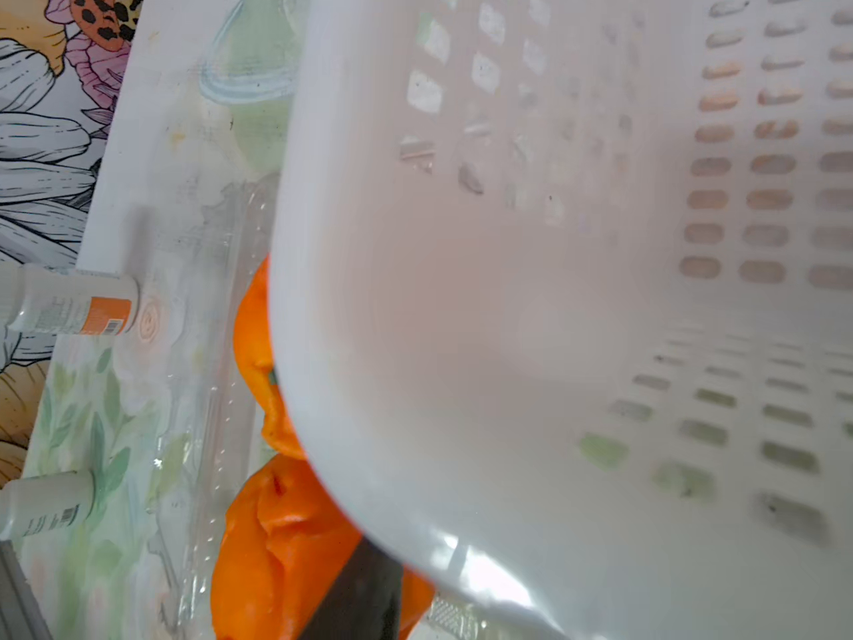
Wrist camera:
Suppose you stand behind the camera facing the same way. Which shoulder, left or right, is the container at <707, 253> farther from?
Answer: left
Facing the lens head-on, would the container at <707, 253> be off to your right or left?
Answer: left
